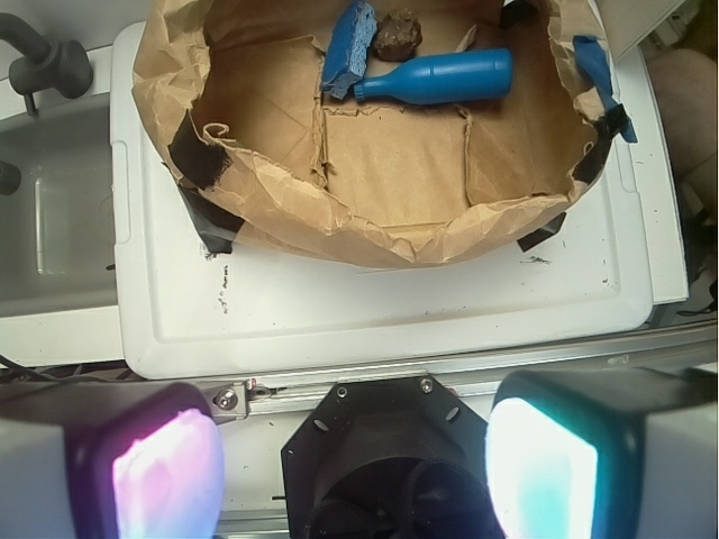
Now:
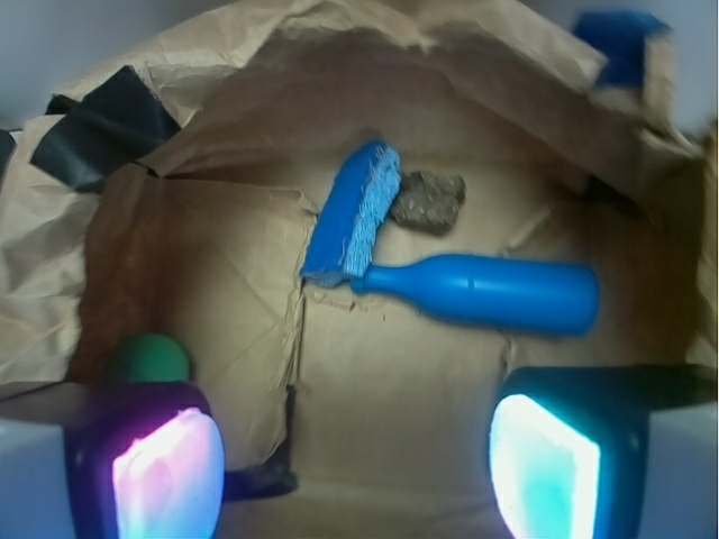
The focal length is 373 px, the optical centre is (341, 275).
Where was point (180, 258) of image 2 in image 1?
[232, 103]
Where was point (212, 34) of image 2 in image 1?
out of view
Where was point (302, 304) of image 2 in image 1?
[323, 115]
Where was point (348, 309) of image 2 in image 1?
[355, 115]
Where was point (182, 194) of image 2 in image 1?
[227, 61]
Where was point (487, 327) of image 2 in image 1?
[450, 113]
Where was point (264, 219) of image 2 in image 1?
[288, 67]
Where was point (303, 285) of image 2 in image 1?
[322, 102]
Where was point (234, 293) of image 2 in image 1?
[274, 118]
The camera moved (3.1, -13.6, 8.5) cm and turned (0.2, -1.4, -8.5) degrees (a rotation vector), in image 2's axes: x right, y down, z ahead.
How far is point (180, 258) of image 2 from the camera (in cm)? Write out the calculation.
Match in image 1: (232, 103)
Lens distortion: small
Corrected for the turn = (232, 103) rotated by (-0.2, 1.4, 8.5) degrees = (268, 92)
Shift in y = 92 - 258 = -166 px
Pixels from centre = 92 - 275 = -183 px
Depth = (focal length * move down - pixels from centre * move ahead) / shift = (373 * (-13.6) - (-183) * 8.5) / (-166) = (-5072.8 - (-1555.5)) / (-166) = -3517.3 / (-166) = 21.2 cm
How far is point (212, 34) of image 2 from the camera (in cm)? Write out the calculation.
Match in image 1: out of view, so can't triangulate
Estimated depth ~ 11.2 cm
